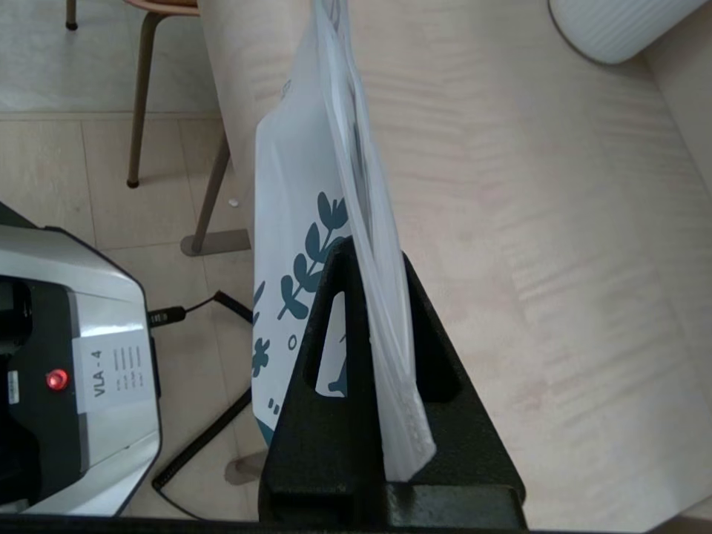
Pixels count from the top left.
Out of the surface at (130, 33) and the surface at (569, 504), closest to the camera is the surface at (569, 504).
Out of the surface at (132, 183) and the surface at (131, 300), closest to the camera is the surface at (131, 300).
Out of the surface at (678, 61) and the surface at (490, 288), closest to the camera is the surface at (490, 288).
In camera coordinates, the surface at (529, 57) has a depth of 0.37 m.
